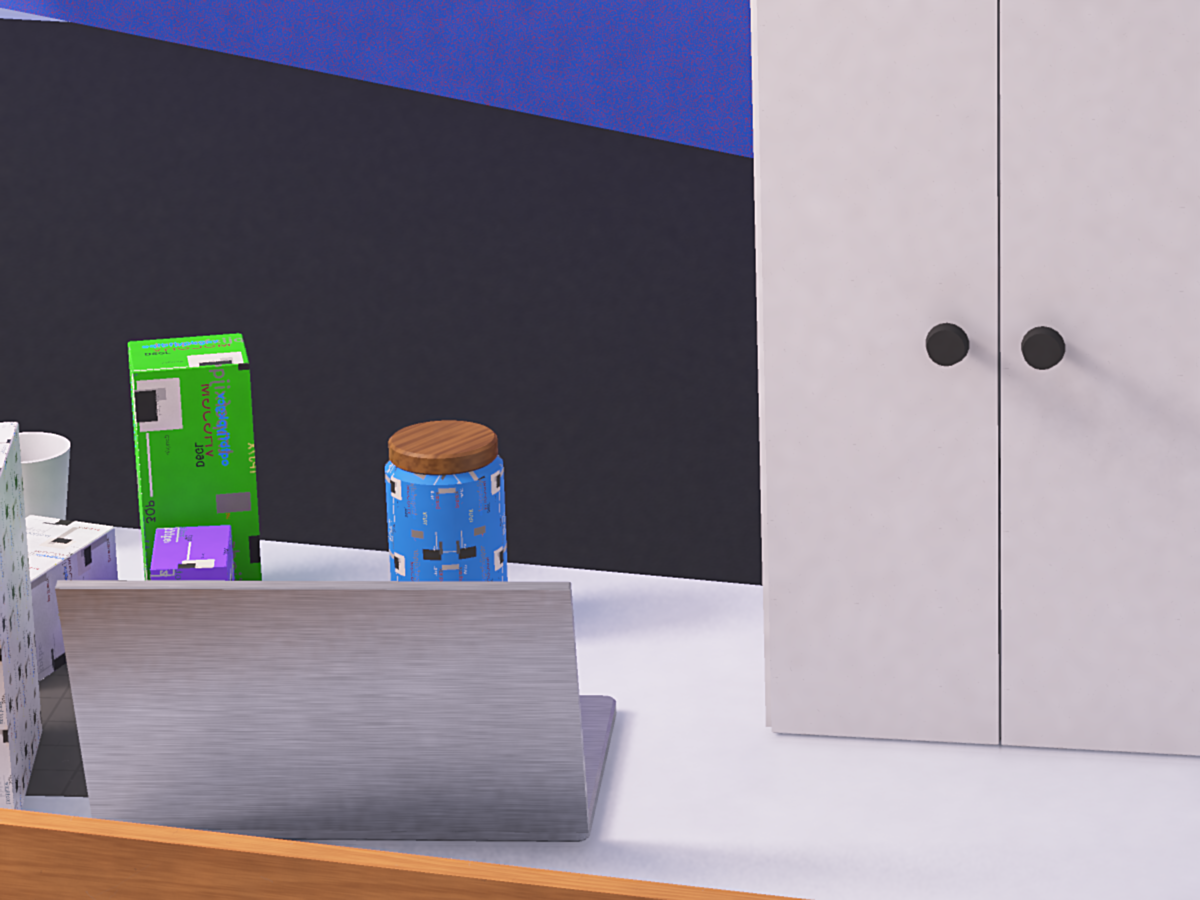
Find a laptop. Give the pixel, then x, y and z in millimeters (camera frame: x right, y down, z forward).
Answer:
(336, 708), at (-161, 158, 2768)

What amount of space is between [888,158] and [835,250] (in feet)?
0.229

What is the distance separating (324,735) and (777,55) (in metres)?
0.505

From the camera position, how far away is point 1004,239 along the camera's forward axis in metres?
2.821

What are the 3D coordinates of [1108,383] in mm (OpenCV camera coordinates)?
(319, -42, 2839)

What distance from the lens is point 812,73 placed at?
9.224 ft

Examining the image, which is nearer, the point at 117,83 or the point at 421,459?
the point at 421,459

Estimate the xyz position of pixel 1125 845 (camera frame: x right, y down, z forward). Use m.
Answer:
(0.324, 0.243, 2.790)

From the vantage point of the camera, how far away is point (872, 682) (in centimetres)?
294.0

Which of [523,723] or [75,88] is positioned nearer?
[523,723]

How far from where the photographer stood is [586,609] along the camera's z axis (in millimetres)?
3192

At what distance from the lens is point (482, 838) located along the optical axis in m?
2.822

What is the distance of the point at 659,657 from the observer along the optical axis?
3.103 metres

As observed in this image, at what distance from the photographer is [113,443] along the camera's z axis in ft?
19.337

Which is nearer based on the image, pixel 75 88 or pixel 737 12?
pixel 737 12

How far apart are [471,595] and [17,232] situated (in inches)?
165.63

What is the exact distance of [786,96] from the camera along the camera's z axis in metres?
2.820

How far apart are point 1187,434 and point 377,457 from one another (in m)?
3.042
